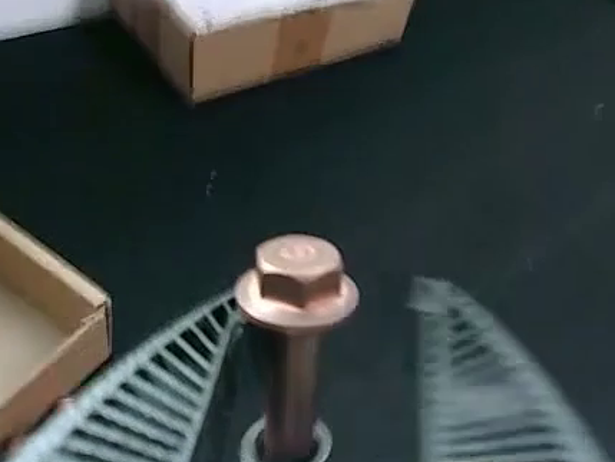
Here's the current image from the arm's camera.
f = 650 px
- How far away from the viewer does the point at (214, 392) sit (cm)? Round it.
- 10 cm
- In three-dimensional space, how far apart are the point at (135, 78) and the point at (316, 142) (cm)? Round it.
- 11 cm
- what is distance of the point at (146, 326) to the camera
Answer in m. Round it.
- 0.28 m
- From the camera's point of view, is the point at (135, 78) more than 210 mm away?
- yes
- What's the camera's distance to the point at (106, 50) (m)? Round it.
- 0.38 m
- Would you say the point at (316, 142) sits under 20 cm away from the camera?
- no
